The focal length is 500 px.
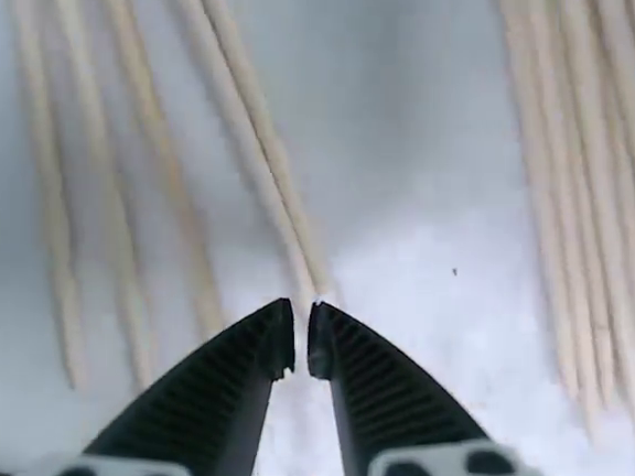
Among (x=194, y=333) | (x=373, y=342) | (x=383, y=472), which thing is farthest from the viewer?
(x=194, y=333)

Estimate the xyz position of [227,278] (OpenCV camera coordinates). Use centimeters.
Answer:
(-2.8, 1.2, 15.4)

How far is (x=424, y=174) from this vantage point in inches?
5.94

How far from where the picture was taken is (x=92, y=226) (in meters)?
0.15

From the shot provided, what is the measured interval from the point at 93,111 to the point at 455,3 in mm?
105

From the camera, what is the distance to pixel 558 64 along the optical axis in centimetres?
14.6

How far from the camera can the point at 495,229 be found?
0.16 meters

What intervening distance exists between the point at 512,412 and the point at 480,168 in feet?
0.29

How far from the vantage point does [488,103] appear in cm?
14.8

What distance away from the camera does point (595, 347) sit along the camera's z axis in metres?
0.17

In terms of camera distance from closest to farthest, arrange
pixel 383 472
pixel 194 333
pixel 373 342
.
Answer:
pixel 383 472 → pixel 373 342 → pixel 194 333

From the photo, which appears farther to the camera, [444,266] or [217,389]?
[444,266]

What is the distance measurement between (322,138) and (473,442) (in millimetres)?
93

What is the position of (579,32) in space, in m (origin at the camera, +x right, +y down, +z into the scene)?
(0.075, -0.059, 0.143)

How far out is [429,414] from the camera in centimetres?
9.2

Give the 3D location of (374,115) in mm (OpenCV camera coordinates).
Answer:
(17, -36, 146)

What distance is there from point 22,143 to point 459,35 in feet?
0.41

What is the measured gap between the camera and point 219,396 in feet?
0.32

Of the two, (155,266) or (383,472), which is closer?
(383,472)

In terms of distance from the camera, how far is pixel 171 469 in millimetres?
76

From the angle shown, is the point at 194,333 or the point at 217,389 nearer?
the point at 217,389

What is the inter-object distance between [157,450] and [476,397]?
121 mm

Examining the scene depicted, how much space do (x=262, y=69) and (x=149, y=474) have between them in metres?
0.11
